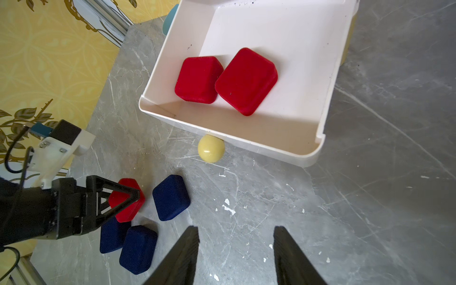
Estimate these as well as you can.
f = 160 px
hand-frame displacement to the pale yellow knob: Left by 0.023 meters; up by 0.013 meters; forward by 0.082 meters.
